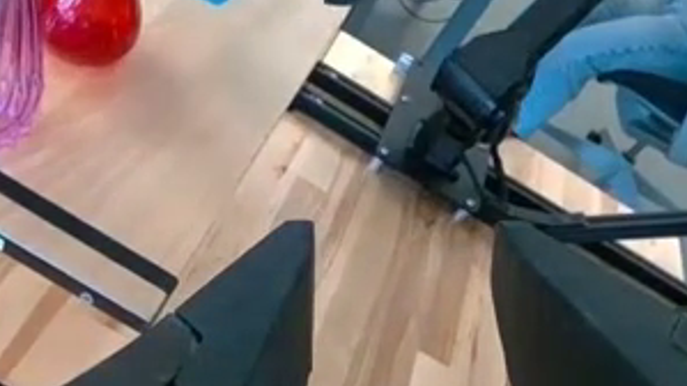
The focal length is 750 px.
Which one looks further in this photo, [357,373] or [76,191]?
[357,373]

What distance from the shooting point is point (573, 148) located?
2638 mm

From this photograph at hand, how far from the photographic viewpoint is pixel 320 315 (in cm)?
64.0

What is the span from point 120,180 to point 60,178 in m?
0.03

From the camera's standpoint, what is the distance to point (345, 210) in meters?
0.74

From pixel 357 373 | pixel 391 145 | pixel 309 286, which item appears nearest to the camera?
pixel 309 286

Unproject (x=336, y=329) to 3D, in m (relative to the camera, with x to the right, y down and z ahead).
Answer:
(-0.006, 0.114, 0.639)

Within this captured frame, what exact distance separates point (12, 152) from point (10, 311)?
15.1 cm

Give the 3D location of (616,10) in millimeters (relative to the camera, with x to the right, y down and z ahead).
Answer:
(728, -486, 1938)

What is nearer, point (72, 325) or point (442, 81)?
point (72, 325)

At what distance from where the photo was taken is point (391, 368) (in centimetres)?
64.1

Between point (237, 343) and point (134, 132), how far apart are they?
422mm

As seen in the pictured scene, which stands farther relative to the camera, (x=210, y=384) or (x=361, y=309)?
(x=361, y=309)

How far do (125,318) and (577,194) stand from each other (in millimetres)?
687

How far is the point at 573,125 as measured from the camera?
9.047ft

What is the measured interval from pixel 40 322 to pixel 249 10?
0.951 feet

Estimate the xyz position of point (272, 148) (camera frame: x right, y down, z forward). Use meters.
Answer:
(-0.071, -0.046, 0.745)

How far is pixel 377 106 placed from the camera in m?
0.84

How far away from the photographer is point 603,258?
0.86 metres

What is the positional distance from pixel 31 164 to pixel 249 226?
268 millimetres

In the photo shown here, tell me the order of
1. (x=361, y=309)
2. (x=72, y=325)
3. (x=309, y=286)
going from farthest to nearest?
(x=361, y=309) → (x=72, y=325) → (x=309, y=286)

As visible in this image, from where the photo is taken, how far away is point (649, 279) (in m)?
0.87

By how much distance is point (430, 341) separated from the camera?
68.0cm
